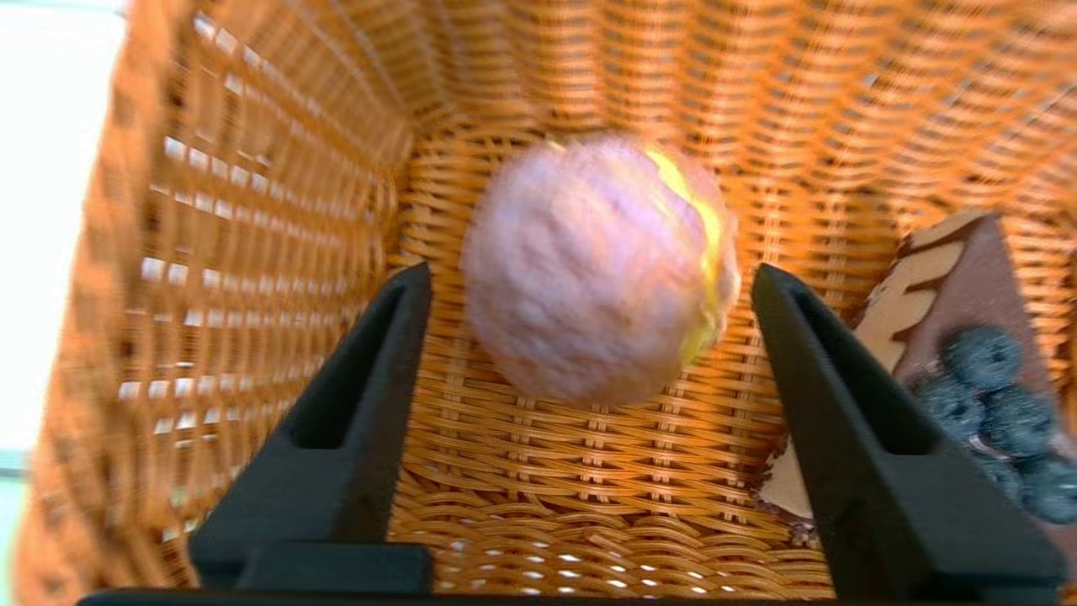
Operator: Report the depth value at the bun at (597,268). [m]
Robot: 0.125 m
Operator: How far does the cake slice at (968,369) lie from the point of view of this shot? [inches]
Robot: 5.2 in
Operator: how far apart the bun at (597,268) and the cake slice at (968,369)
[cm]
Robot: 9.4 cm
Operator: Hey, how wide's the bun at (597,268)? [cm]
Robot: 7.2 cm
